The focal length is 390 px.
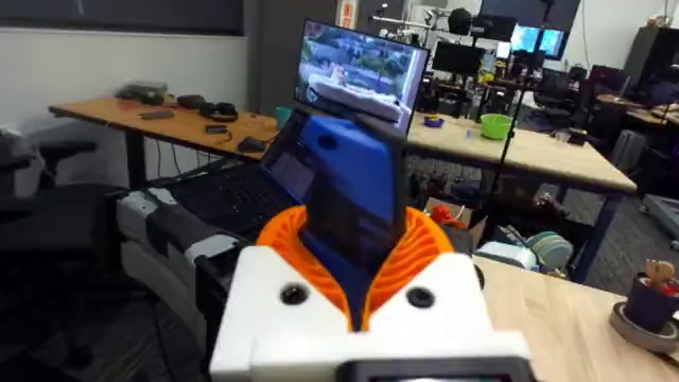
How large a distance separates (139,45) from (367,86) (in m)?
1.563

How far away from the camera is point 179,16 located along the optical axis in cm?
249.6

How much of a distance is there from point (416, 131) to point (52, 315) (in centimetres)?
198.8

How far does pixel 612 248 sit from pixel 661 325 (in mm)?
2621

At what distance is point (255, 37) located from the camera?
126.94 inches

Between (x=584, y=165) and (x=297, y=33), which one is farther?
(x=297, y=33)

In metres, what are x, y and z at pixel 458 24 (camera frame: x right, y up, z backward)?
(1.517, 2.125, -5.140)

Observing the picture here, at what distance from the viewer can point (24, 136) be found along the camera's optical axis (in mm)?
1783

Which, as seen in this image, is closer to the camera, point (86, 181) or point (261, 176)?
point (261, 176)

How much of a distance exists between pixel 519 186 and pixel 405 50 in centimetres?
142.0

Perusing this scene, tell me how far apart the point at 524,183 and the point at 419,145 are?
2.667 ft

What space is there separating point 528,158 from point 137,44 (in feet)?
7.517

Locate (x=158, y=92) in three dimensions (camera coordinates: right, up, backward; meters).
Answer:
(-1.029, 0.512, -2.150)

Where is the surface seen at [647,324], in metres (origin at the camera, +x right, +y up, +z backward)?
(0.521, -0.239, -0.666)

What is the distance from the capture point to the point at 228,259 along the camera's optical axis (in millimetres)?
414

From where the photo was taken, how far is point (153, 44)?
2.357 meters

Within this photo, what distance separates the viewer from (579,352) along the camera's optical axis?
637mm

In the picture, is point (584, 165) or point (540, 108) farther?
point (540, 108)

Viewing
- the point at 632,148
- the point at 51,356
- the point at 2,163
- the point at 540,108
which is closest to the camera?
the point at 2,163

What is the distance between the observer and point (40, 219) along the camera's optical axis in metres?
1.494

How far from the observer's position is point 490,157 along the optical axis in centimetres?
197.0

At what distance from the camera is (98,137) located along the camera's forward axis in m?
2.146

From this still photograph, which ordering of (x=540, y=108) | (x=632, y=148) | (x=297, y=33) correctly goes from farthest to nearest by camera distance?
1. (x=540, y=108)
2. (x=632, y=148)
3. (x=297, y=33)
